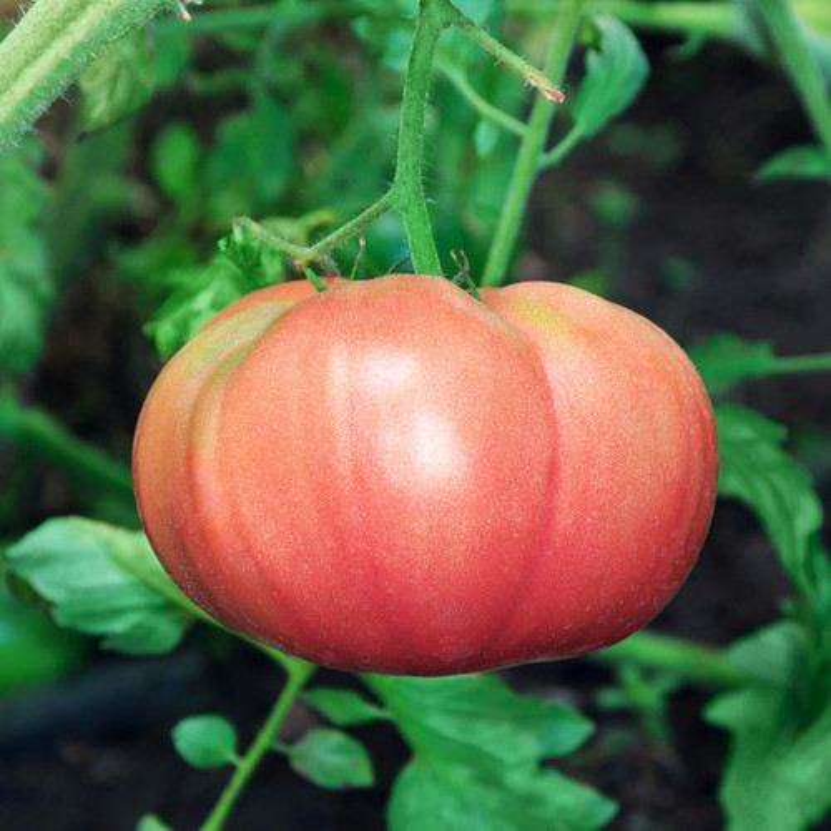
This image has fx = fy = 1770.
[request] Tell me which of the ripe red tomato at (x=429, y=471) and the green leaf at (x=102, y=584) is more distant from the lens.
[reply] The green leaf
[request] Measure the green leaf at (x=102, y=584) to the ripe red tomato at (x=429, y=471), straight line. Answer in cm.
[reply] 13.1 cm
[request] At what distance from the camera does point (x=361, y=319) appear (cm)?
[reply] 31.1 cm
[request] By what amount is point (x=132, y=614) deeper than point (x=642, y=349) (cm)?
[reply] 9.2 cm
